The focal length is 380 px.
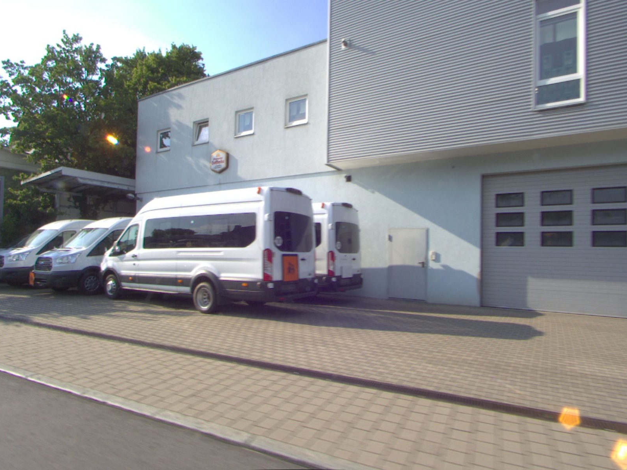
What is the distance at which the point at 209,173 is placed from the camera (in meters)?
16.0

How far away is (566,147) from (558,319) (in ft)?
13.3

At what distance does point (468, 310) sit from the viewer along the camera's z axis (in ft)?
33.2

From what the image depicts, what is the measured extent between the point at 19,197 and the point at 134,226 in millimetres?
12323

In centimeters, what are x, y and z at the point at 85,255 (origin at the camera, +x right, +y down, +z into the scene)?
(-677, 60, 1113)

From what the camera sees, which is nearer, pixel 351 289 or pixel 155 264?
pixel 155 264

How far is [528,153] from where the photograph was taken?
400 inches

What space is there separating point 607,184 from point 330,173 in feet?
24.3

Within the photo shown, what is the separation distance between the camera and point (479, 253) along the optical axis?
34.8ft

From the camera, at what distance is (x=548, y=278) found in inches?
394

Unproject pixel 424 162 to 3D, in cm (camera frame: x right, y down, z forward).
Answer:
(325, -204, 1148)

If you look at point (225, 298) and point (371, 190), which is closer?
point (225, 298)

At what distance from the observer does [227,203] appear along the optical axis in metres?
8.45

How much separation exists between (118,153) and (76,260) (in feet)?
32.9

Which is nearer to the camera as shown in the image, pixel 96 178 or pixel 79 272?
pixel 79 272

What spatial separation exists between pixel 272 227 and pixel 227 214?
1.20 metres

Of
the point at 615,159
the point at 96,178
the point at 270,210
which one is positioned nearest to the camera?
the point at 270,210

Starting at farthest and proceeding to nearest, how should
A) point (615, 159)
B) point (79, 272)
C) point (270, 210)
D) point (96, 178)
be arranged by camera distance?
point (96, 178) > point (79, 272) > point (615, 159) > point (270, 210)

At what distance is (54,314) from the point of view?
8.03 meters

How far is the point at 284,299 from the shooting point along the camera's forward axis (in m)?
7.77

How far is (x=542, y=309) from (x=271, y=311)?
6.86 meters

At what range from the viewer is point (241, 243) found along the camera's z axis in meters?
8.00

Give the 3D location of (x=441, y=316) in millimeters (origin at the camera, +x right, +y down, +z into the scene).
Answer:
(2967, 1812, 9022)
